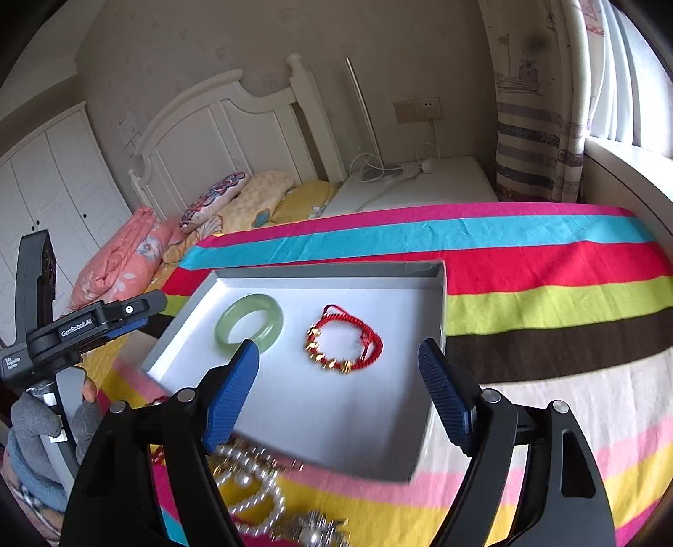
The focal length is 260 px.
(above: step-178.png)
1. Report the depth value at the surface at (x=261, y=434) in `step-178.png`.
6.5 in
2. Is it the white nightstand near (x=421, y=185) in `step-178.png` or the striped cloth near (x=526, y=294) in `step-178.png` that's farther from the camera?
the white nightstand
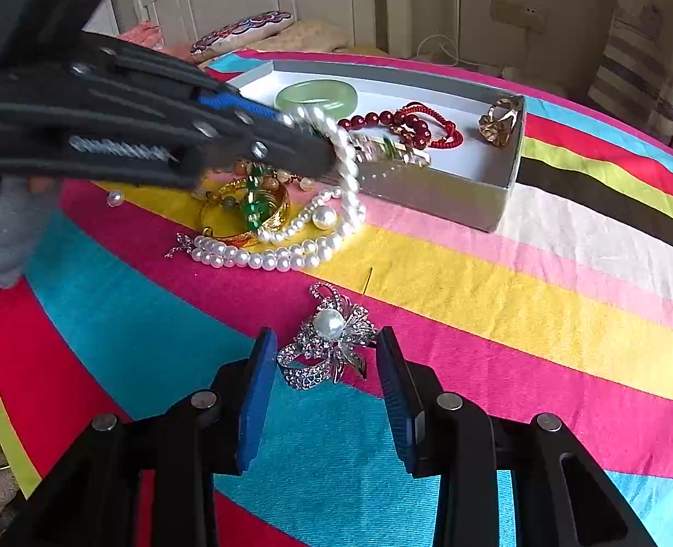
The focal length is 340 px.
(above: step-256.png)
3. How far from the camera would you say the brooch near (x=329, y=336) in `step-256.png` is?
4.8 in
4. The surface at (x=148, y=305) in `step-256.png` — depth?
6.4 in
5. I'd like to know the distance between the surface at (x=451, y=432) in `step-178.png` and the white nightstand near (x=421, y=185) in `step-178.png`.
30.3 in
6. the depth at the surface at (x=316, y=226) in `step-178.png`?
15.4 in
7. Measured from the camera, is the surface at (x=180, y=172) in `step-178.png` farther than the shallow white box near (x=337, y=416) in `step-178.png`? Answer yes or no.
yes
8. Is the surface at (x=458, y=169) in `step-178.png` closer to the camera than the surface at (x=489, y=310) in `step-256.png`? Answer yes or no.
no
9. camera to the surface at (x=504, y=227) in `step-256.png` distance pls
7.1 in
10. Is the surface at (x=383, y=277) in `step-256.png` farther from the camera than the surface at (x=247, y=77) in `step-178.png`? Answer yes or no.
no
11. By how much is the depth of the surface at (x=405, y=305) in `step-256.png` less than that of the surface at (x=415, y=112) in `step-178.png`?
24.9 in
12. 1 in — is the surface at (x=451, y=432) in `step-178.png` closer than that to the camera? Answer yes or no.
no
